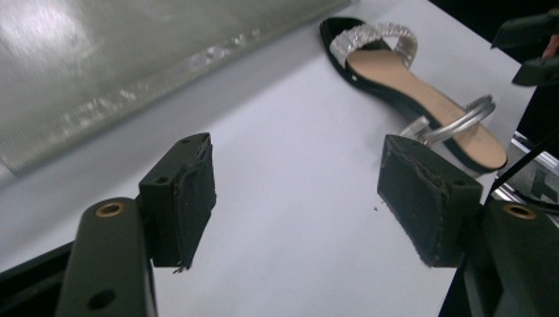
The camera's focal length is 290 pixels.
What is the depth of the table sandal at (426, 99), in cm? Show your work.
True size ≈ 23.9 cm
Edge pixels: (329, 18), (503, 163)
Size in the image = √((503 - 329)² + (163 - 18)²) = 226 px
Depth = focal length · true size / size in the image = 290 · 23.9 / 226 = 30.7 cm
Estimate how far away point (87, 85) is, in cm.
23.1
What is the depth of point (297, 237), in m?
0.218
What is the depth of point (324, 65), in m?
0.326
